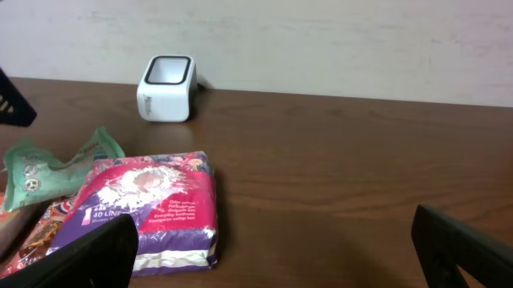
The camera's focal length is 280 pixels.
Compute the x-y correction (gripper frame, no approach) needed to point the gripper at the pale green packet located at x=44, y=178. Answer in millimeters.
231 mm left, then 86 mm down.
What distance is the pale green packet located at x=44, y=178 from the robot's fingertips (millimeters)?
Roughly 295 mm.
